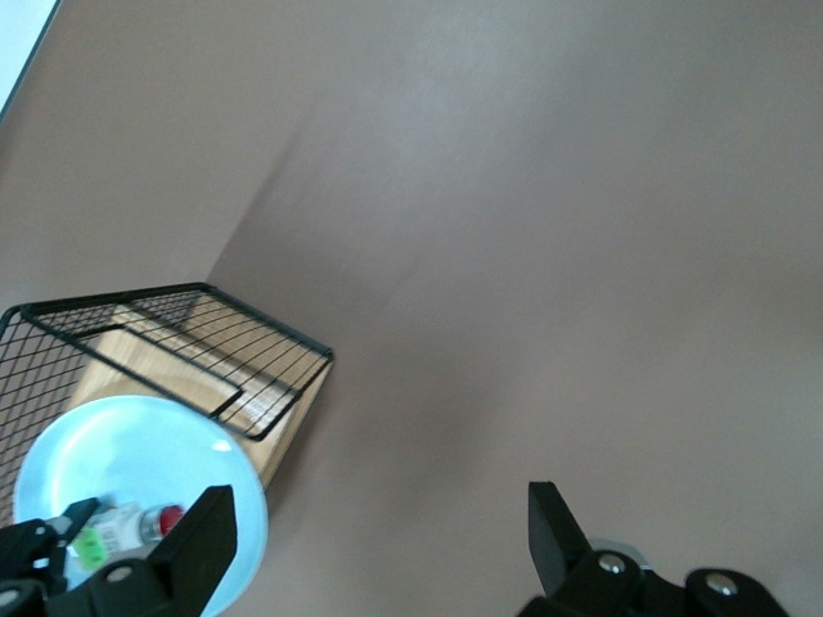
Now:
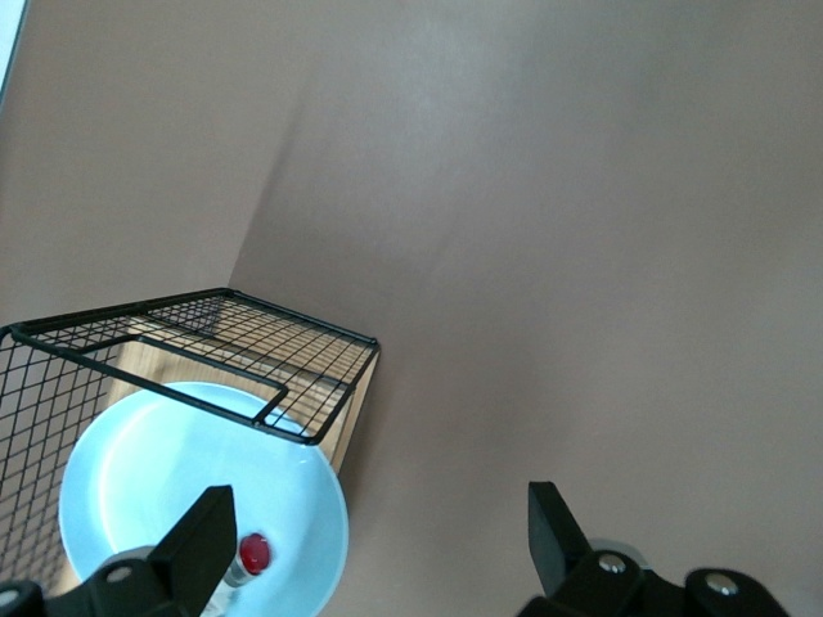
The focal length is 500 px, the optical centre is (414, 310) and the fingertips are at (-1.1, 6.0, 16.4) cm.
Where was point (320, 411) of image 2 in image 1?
[268, 413]
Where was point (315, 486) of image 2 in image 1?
[245, 486]
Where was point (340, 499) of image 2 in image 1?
[261, 498]
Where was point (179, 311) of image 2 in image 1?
[159, 303]
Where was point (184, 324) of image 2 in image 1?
[163, 317]
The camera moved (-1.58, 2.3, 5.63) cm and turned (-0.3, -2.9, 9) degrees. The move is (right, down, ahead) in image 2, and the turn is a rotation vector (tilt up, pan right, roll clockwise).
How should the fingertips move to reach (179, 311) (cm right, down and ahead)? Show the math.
Same point in image 1: (159, 303)
Lens distortion: small
Without the rotation = (159, 303) rotated by (0.3, 2.9, -9) degrees = (192, 338)
Shift in y = 338 − 311 = 27 px
Pixels from centre = 338 − 310 = 28 px
Depth = (focal length × move down − pixels from centre × move ahead) / shift = (500 × 2.3 − 28 × 5.63) / 27 = (1150 − 157.64) / 27 = 992.36 / 27 = 36.8 cm
Right of the camera ≈ -17.4 cm
Down from the camera ≈ 0.1 cm
From the fingertips = (right, down, depth) − fingertips = (-17.4, 0.1, 36.8) − (-1.1, 6.0, 16.4) = (-16.3, -5.9, 20.4) cm
Between the fingers? no
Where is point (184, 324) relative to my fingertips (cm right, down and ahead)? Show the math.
Same point in image 1: (163, 317)
Lens distortion: small
Without the rotation = (163, 317) rotated by (0.3, 2.9, -9) degrees = (198, 351)
Shift in y = 351 − 324 = 27 px
Pixels from centre = 351 − 310 = 41 px
Depth = (focal length × move down − pixels from centre × move ahead) / shift = (500 × 2.3 − 41 × 5.63) / 27 = (1150 − 230.83) / 27 = 919.17 / 27 = 34.0 cm
Right of the camera ≈ -15.8 cm
Down from the camera ≈ 1.0 cm
From the fingertips = (right, down, depth) − fingertips = (-15.8, 1.0, 34.0) − (-1.1, 6.0, 16.4) = (-14.7, -5.0, 17.6) cm
Between the fingers? no
